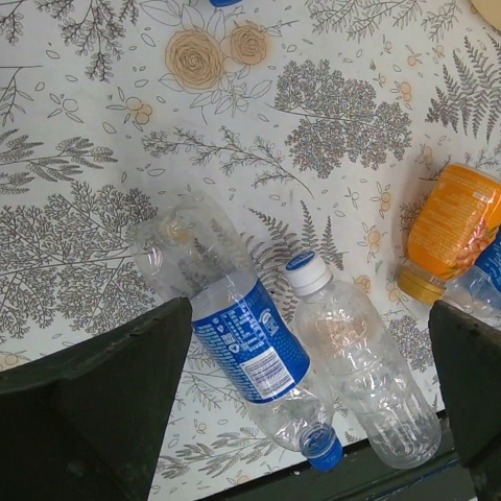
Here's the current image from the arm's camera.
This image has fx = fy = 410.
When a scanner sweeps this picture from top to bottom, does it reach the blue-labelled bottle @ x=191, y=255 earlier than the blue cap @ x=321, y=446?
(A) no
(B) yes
(B) yes
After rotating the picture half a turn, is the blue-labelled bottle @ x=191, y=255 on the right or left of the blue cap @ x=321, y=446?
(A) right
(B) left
(A) right
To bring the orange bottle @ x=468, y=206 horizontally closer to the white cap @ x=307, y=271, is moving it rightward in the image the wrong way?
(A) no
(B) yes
(B) yes
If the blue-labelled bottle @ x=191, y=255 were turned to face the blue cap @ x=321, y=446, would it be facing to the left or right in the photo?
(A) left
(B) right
(B) right
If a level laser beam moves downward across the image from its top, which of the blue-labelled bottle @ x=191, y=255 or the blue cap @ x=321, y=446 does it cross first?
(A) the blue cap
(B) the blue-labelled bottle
(B) the blue-labelled bottle
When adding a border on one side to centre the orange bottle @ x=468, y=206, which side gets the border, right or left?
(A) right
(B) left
(A) right
